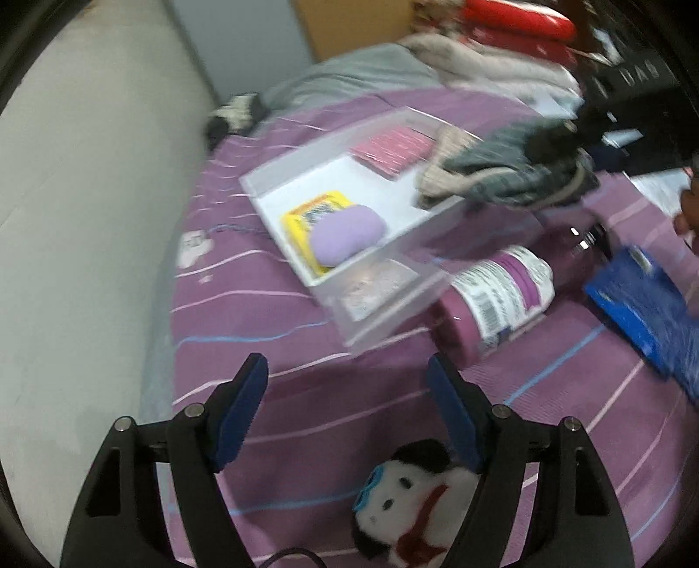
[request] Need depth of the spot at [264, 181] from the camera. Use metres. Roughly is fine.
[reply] 0.29
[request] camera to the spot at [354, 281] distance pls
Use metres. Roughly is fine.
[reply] 0.20
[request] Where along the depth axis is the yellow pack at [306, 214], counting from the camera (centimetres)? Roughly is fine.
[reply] 25
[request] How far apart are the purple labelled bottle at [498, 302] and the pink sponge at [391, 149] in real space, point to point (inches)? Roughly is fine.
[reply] 10
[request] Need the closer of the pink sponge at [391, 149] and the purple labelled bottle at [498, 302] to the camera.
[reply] purple labelled bottle
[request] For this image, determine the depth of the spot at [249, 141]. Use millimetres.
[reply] 430
